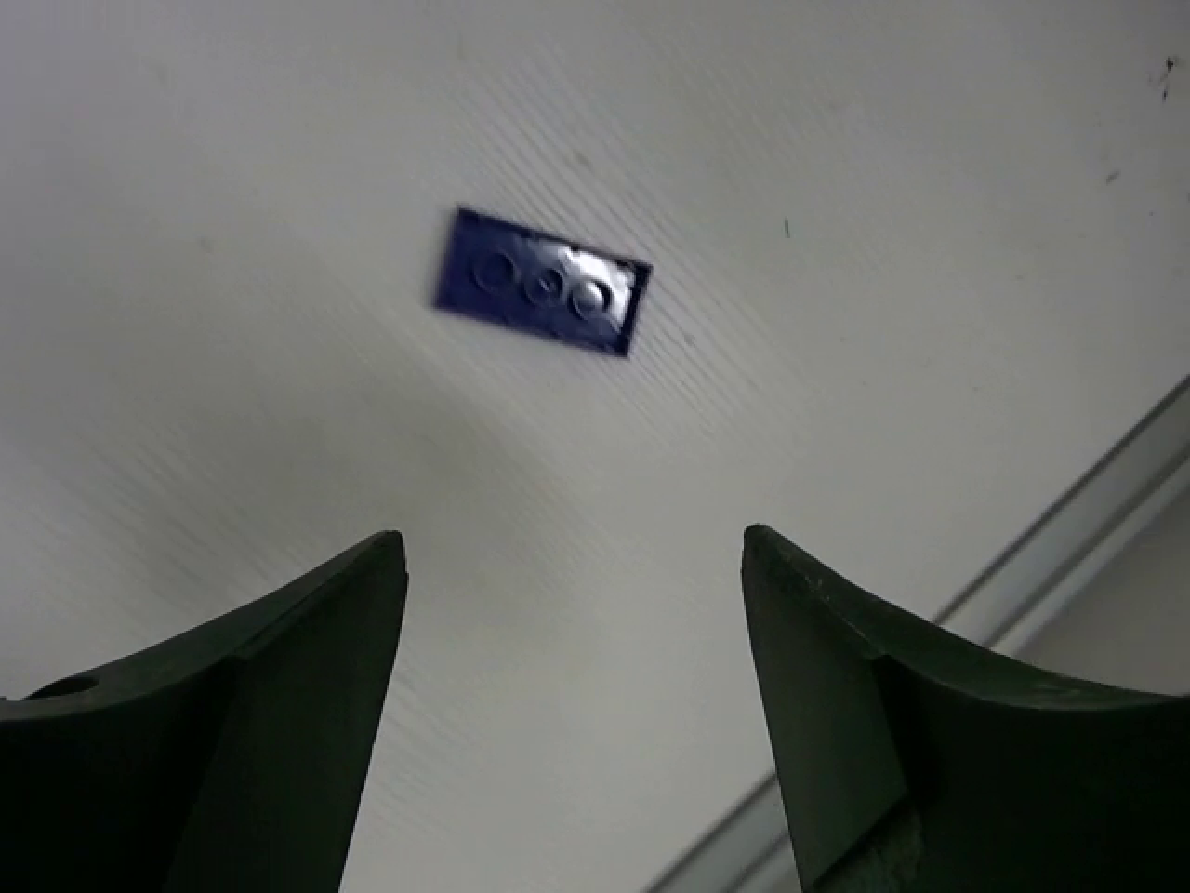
### Give the depth of the dark blue plastic lego brick relative to the camera. Answer in a sentence.
It's roughly 23.0 centimetres from the lens.

### What gripper opening do I need for the dark blue plastic lego brick? Tell me briefly.
3.1 centimetres wide.

